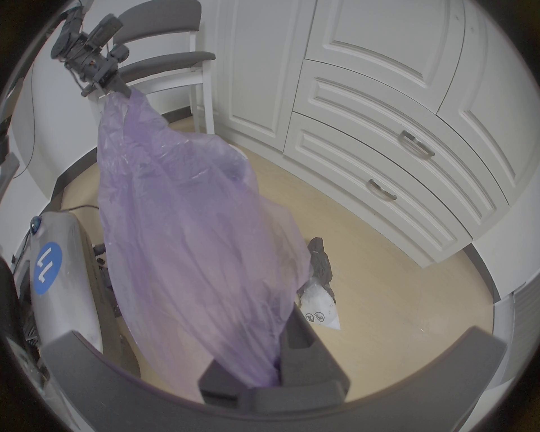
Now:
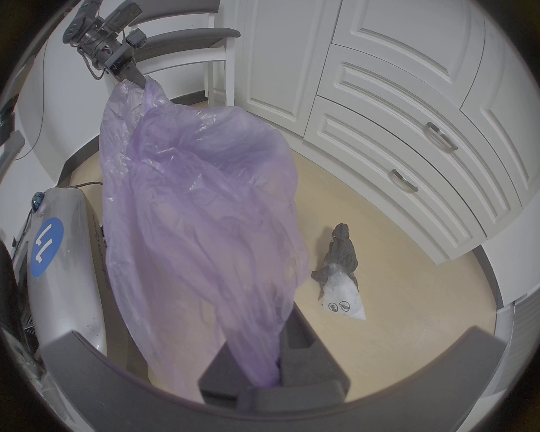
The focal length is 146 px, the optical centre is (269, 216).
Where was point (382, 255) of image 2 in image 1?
[363, 264]
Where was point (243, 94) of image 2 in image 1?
[225, 111]
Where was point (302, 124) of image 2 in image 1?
[281, 139]
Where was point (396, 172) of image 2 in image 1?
[373, 182]
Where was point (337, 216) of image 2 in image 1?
[316, 229]
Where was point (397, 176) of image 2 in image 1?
[374, 186]
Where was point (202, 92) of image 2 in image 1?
[187, 108]
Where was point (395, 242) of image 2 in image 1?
[377, 249]
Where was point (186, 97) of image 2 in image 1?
[173, 112]
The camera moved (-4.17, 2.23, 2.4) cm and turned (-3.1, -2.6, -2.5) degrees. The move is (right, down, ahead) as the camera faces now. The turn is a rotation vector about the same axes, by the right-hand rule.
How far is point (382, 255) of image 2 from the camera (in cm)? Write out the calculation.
Match in image 1: (363, 264)
Lens distortion: too large to triangulate
Depth by eye ≈ 39.5 cm
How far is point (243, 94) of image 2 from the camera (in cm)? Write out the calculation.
Match in image 1: (225, 111)
Lens distortion: too large to triangulate
Depth by eye ≈ 58.9 cm
